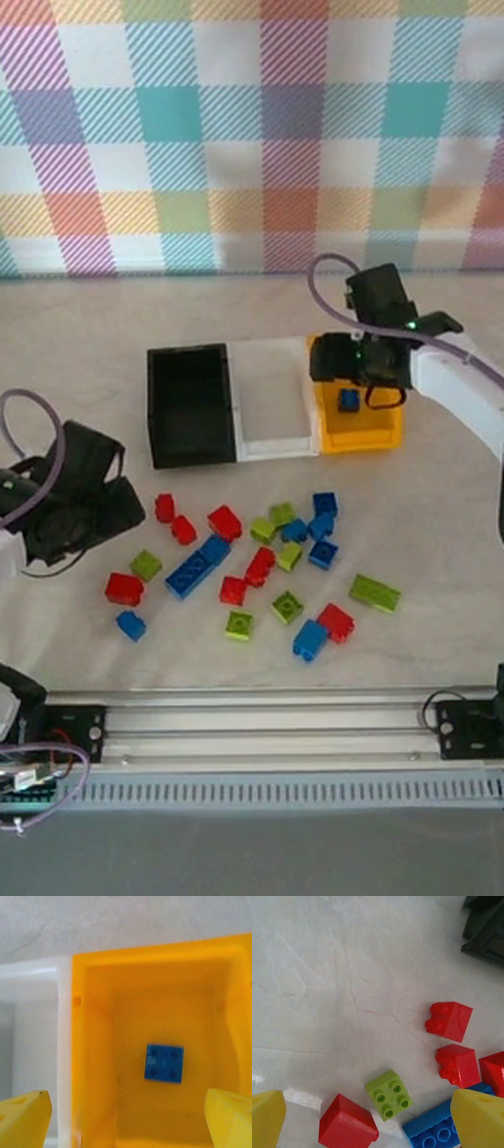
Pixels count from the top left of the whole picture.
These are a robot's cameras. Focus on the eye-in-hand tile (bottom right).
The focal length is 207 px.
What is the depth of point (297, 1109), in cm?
18.6
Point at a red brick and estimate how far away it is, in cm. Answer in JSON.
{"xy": [348, 1125], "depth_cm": 16.3}
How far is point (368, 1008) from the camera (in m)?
0.19
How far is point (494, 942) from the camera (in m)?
0.17
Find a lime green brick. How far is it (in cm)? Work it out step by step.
Position in the image: (389, 1094)
Endpoints: (378, 1076), (399, 1112)
Size in the image = √((399 − 378)² + (1112 − 1076)²) = 42 px
True size ≈ 3.6 cm
Distance from the camera = focal length × true size / size in the image = 207 × 3.6 / 42 = 17.7 cm
